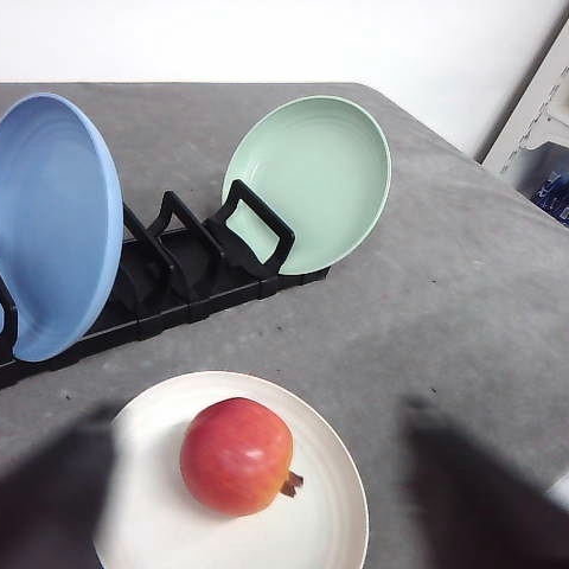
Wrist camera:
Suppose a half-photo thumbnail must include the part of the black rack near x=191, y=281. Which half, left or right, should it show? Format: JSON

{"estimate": "left"}

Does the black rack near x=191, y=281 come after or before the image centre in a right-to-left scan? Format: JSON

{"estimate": "after"}

